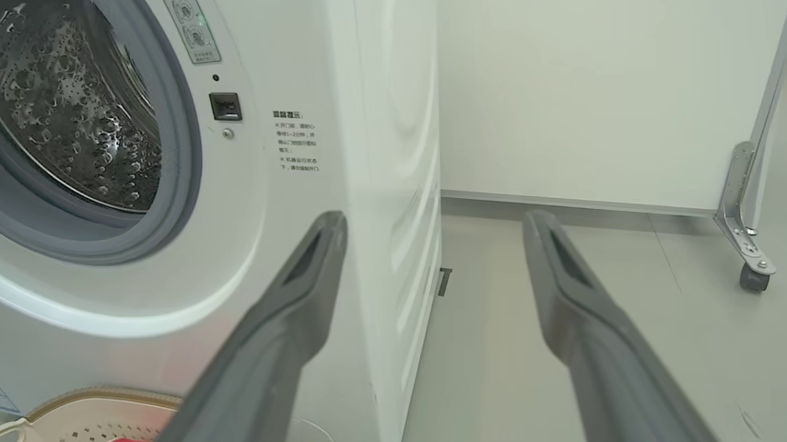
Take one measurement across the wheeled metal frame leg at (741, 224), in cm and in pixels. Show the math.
True size ≈ 25.0 cm
Opposite edges: (731, 160), (752, 290)
Size in pixels = sqrt((752 - 731)^2 + (290 - 160)^2) = 132 px
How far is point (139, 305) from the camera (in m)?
0.446
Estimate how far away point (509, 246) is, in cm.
94.8
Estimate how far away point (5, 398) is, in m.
0.569
